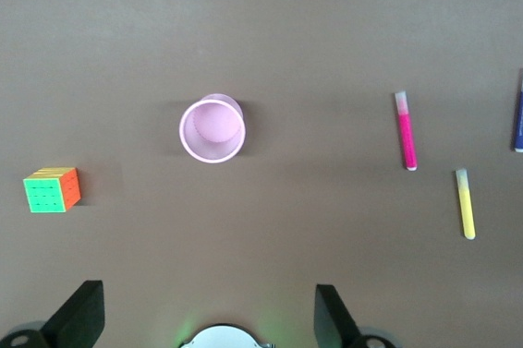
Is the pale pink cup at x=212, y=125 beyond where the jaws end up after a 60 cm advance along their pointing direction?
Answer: Nope.
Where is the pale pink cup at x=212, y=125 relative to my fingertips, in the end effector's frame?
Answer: 2.2 cm left / 10.0 cm up / 42.7 cm forward.
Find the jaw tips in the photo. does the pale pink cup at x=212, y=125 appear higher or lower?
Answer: Higher.
